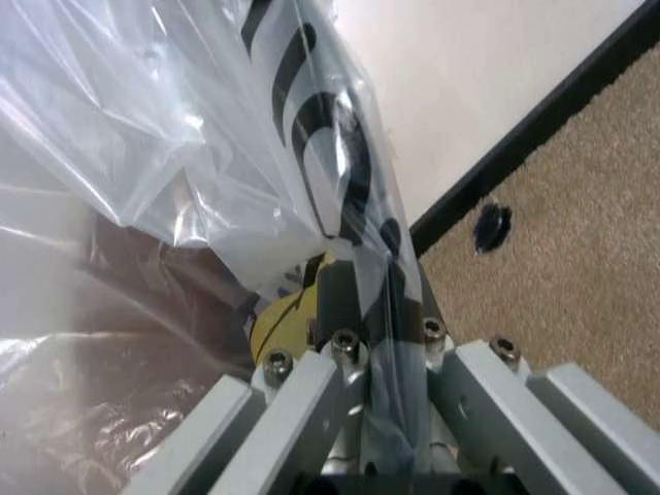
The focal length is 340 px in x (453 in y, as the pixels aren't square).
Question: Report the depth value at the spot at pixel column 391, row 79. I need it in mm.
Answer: About 365 mm

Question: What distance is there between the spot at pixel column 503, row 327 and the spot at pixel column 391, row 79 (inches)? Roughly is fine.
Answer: About 10 in

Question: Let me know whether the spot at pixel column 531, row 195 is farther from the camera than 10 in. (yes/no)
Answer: Yes

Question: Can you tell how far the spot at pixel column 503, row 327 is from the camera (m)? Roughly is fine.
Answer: About 0.41 m

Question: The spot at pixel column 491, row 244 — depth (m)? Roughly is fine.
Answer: About 0.45 m

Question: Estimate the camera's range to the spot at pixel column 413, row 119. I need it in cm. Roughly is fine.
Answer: About 40 cm

